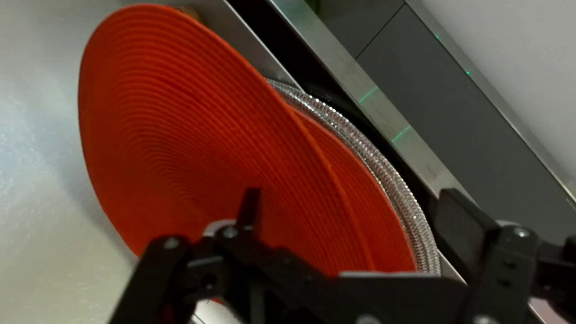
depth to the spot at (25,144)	21.0 inches
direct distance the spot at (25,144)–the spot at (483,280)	25.8 inches
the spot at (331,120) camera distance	9.5 inches
